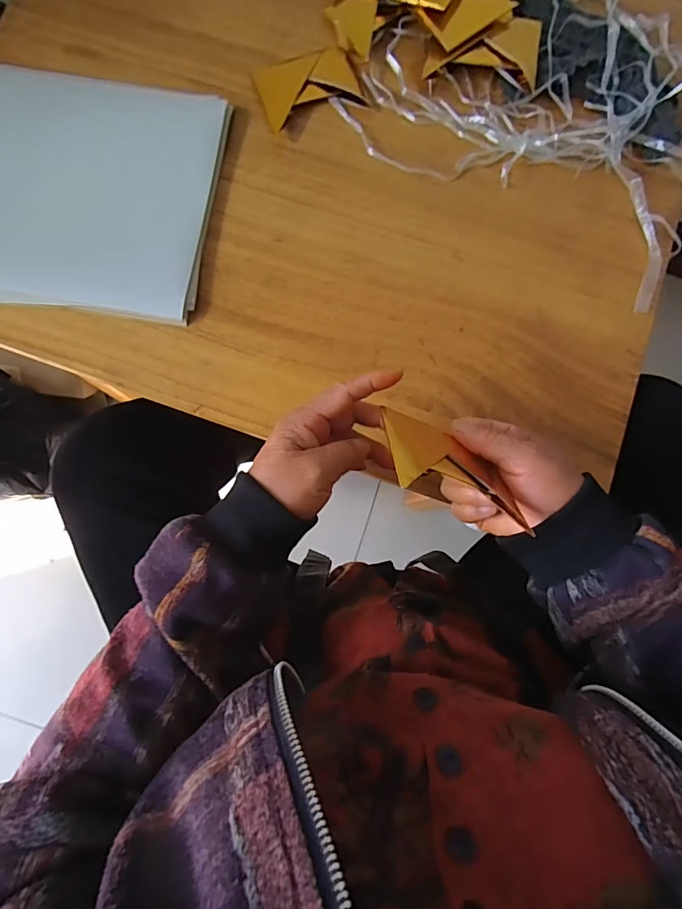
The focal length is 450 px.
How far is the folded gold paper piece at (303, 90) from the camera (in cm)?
42.5
